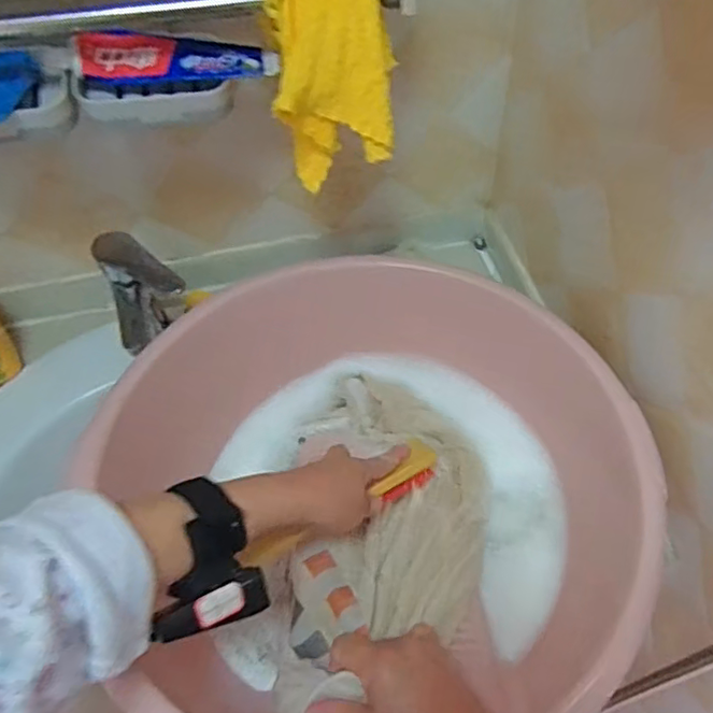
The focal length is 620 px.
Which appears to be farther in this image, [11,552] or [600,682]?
[600,682]

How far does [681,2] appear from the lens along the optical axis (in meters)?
0.436

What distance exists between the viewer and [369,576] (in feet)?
1.638

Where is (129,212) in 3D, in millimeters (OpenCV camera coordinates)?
(-249, -158, 771)

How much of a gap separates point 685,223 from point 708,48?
11.8 cm

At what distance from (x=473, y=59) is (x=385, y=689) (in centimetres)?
65.5

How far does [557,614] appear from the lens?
20.79 inches

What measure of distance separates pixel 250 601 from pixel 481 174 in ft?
2.121

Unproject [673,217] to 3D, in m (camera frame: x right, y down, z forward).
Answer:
(0.257, -0.110, 0.478)

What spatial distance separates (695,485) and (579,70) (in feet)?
1.301

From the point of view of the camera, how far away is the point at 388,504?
571 mm

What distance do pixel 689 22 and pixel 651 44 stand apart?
0.155ft

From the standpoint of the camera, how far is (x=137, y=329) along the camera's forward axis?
0.713 meters

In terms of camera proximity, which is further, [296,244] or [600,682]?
[296,244]

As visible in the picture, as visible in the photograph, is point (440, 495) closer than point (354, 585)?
No

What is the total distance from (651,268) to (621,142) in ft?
0.374

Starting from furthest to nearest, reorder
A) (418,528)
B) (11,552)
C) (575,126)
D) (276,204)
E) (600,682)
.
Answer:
(276,204), (575,126), (418,528), (600,682), (11,552)

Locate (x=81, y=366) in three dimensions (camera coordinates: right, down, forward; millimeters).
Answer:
(-317, 18, 794)

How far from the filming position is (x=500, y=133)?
31.30 inches

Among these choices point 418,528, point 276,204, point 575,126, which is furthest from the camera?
point 276,204

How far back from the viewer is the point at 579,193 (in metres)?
0.630

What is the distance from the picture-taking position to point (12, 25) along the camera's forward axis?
1.772ft

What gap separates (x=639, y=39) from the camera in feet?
1.603
